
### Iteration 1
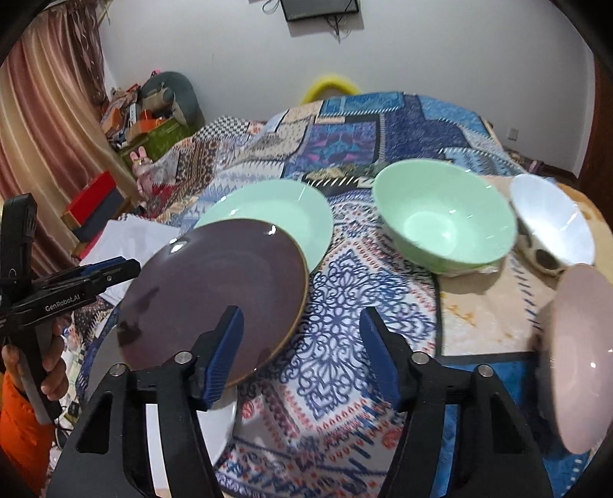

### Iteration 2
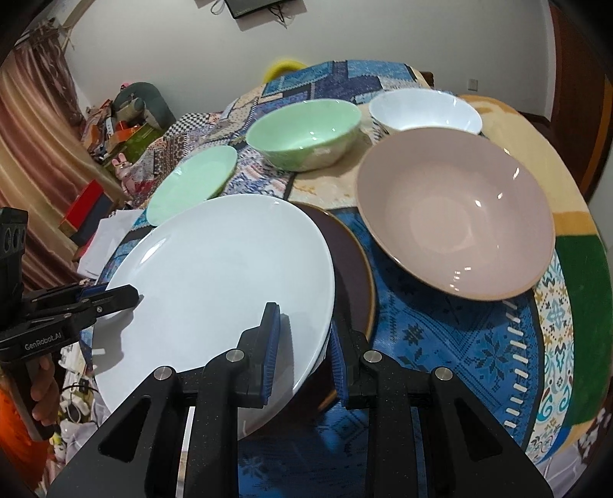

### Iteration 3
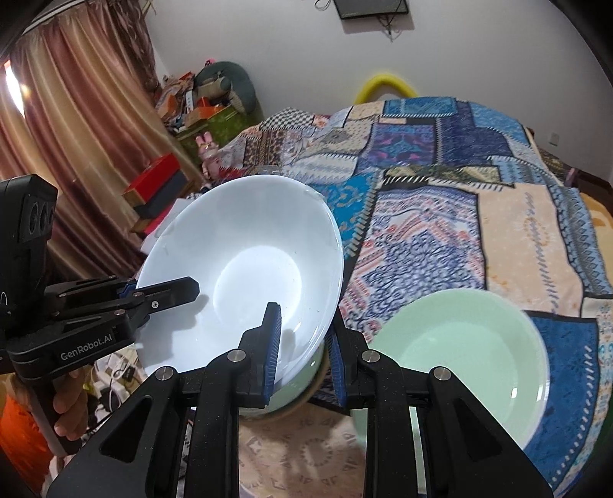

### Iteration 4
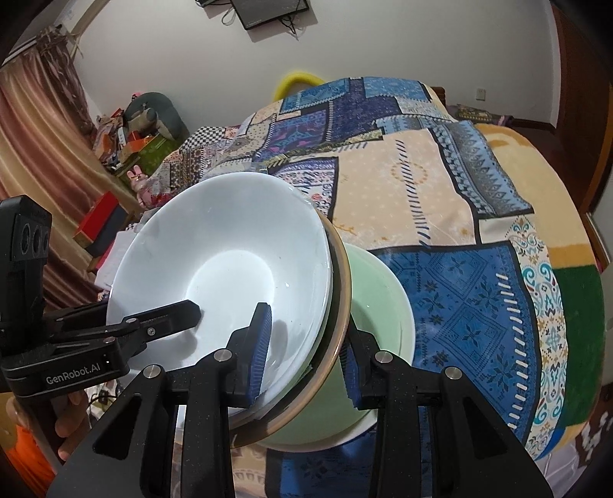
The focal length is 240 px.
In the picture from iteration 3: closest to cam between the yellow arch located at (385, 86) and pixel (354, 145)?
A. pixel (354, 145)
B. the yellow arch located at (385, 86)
A
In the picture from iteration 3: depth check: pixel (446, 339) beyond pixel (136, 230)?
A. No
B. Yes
A

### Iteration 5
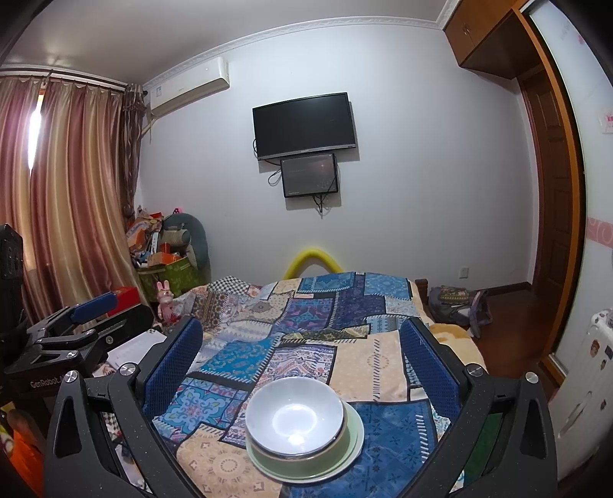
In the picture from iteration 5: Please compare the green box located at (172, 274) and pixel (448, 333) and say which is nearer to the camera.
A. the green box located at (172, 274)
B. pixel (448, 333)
B
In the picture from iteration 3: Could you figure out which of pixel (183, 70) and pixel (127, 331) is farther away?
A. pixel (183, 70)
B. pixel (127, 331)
A
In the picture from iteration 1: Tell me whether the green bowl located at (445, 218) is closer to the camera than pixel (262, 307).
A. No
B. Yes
A
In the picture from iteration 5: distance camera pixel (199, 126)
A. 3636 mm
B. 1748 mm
B
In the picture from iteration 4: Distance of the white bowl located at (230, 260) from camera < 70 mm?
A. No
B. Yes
A
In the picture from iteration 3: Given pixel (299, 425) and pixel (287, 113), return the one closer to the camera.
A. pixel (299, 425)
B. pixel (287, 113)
A
